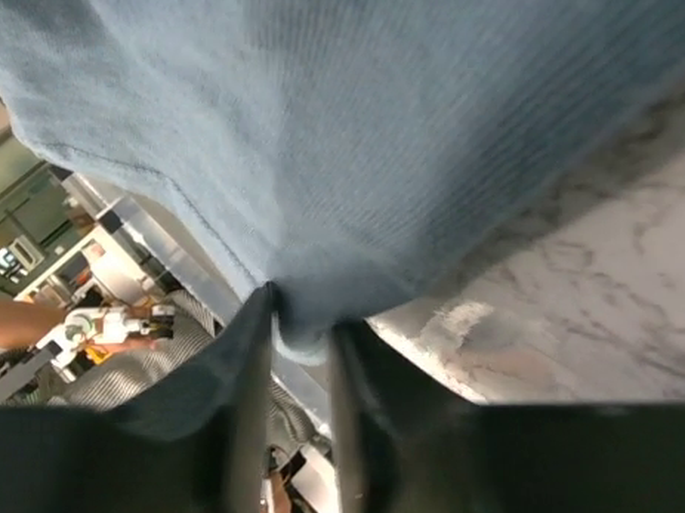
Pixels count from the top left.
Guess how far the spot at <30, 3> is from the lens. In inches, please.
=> Its depth is about 3.9 inches.
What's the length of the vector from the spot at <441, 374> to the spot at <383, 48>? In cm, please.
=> Just about 10.2 centimetres.
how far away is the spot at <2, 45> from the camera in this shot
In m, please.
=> Estimated at 0.107 metres.
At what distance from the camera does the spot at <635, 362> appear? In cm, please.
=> I'd estimate 7.1 centimetres.
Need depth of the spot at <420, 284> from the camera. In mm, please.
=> It's about 87 millimetres away.
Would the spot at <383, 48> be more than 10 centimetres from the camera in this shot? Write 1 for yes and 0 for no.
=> 0
